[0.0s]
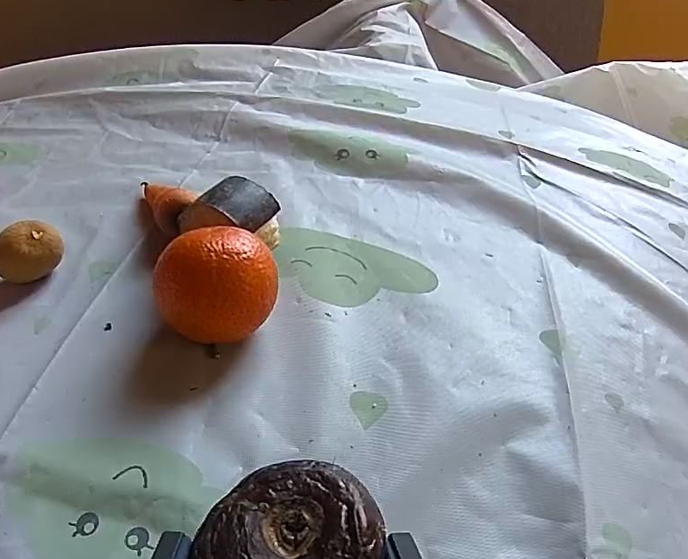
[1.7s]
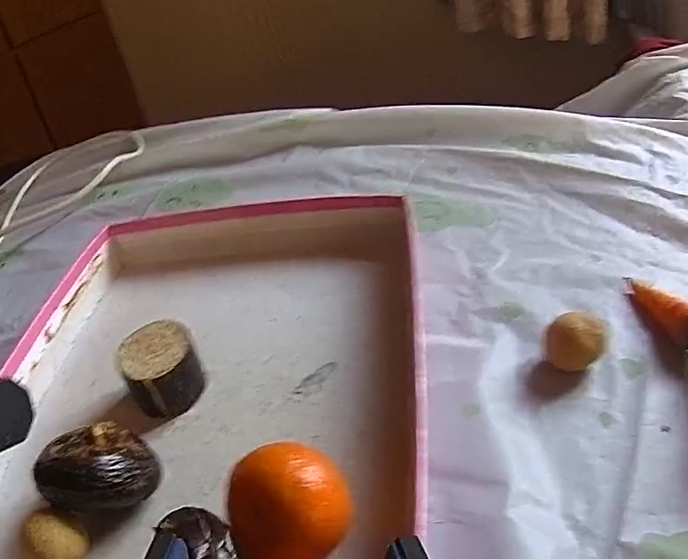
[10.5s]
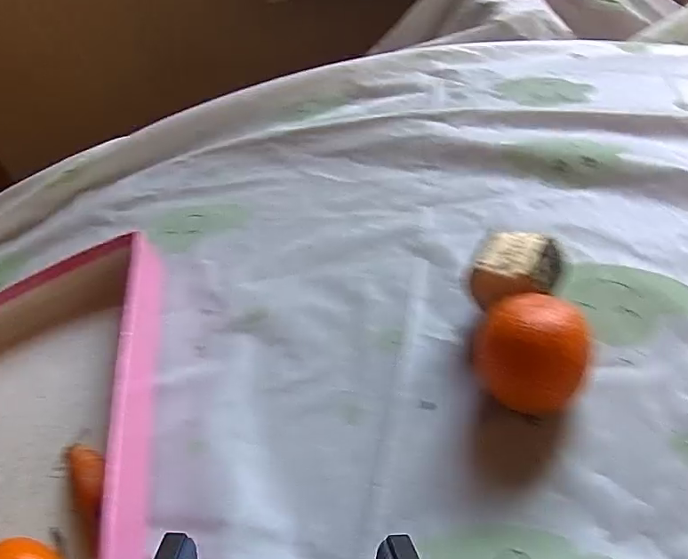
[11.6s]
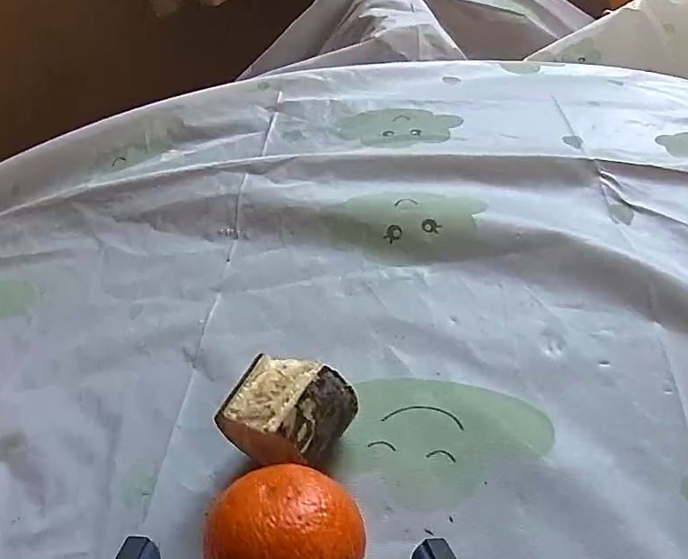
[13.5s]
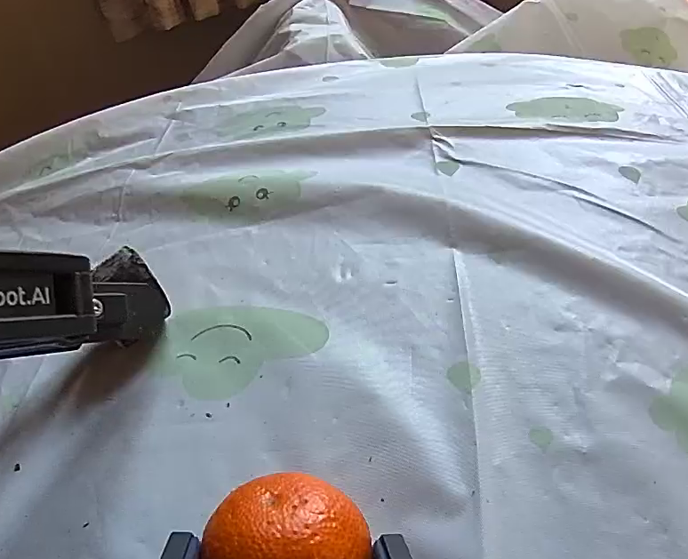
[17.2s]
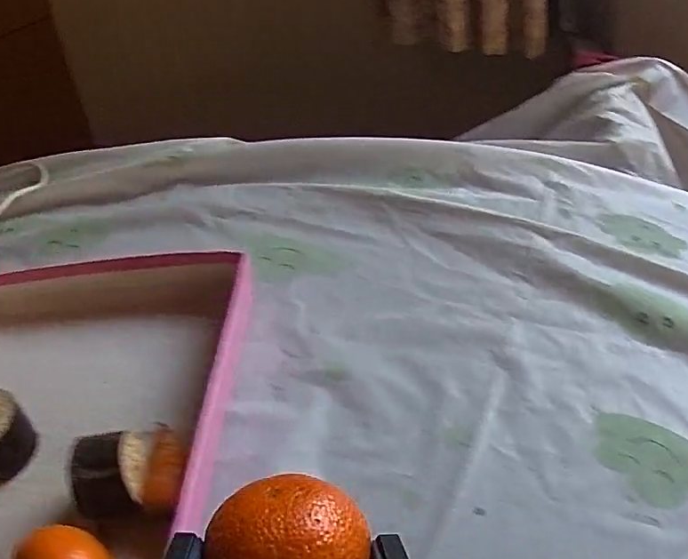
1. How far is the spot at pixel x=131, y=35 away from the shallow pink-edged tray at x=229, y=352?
about 1.506 m
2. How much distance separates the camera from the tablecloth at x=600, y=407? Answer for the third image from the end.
about 0.154 m
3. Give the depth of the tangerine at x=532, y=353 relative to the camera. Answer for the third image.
about 0.159 m
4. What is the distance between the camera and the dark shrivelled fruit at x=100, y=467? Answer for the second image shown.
about 0.166 m
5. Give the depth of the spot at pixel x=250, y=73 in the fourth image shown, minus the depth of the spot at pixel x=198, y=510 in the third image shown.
0.475 m
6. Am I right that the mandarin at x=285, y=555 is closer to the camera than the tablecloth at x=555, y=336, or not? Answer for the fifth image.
yes
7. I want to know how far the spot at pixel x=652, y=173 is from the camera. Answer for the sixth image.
about 0.505 m
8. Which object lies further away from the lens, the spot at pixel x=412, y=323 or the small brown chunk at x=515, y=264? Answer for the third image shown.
the spot at pixel x=412, y=323
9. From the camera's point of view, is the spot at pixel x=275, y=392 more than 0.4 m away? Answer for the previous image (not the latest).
no
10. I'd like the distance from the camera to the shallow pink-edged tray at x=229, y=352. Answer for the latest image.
about 0.240 m
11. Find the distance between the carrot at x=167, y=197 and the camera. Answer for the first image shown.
about 0.215 m
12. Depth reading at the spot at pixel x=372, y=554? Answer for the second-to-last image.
about 0.107 m
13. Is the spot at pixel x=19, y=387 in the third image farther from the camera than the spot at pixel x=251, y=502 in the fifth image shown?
yes
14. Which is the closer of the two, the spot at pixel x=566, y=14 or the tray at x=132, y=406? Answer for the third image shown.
the tray at x=132, y=406
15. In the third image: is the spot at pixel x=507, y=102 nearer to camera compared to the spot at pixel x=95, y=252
no
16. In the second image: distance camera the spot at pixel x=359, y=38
about 1.285 m
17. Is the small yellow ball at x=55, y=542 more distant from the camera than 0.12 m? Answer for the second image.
yes
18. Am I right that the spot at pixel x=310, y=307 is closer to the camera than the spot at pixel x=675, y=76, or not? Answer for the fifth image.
yes
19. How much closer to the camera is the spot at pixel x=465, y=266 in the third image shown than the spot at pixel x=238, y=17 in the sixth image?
1.044 m
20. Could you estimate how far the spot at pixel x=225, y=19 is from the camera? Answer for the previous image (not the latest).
about 1.027 m
